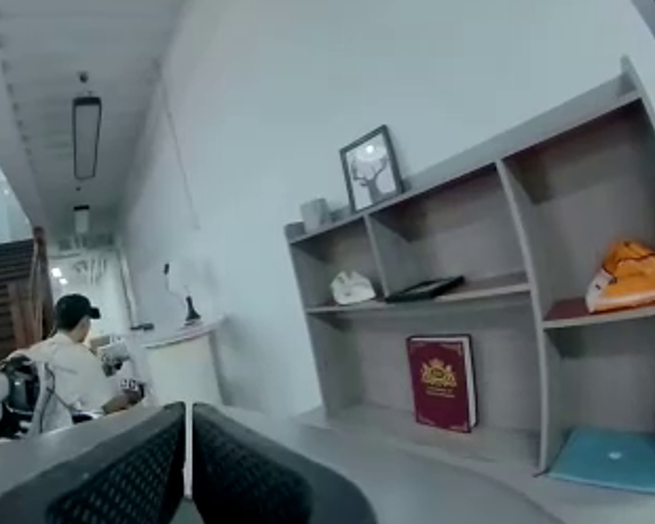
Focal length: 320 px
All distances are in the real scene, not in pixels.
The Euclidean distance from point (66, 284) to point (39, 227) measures 0.92 meters.
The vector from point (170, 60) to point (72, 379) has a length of 2.06 meters.
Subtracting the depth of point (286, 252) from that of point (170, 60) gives 0.51 meters.
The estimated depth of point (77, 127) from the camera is 1.63 meters.
